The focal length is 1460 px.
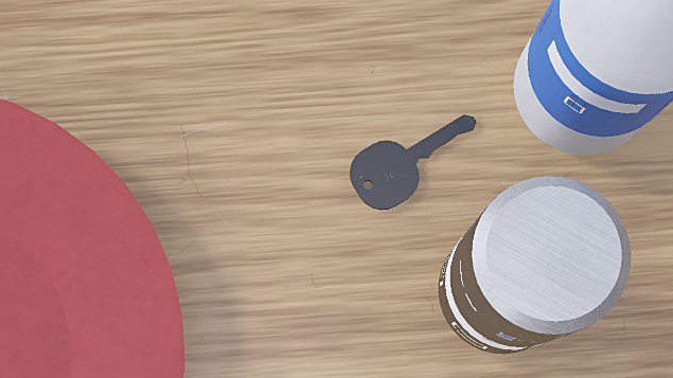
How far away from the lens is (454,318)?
0.581 m

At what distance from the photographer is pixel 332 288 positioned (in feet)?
2.015

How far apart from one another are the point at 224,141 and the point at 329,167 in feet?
0.151

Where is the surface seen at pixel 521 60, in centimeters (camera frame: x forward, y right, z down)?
(61.0, 7.7, -5.3)

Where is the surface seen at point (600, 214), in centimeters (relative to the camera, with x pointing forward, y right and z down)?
(48.6, 8.7, 0.8)

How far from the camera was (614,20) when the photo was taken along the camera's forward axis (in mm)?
476

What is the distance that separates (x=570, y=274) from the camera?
482 mm

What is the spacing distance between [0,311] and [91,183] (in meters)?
0.066

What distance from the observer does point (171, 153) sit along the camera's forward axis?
0.622m

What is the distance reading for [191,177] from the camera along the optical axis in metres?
0.620

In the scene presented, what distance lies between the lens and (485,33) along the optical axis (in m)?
0.633

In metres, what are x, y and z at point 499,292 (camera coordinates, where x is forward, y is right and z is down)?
(0.481, 0.054, 0.034)

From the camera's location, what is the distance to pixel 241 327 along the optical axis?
61.1 cm

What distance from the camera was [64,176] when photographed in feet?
1.977

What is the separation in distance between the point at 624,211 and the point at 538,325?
15.6 centimetres
